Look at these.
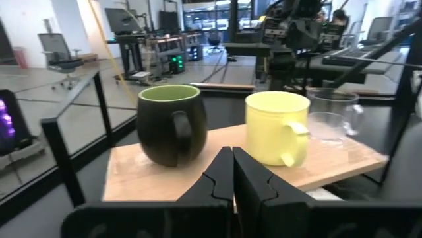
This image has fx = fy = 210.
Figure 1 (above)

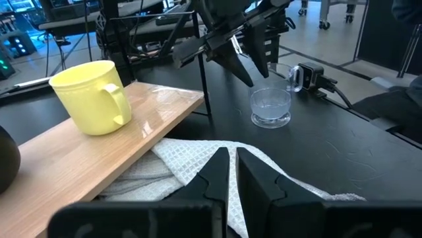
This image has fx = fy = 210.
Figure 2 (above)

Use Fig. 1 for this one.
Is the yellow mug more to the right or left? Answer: right
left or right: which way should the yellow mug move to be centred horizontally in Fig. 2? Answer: right
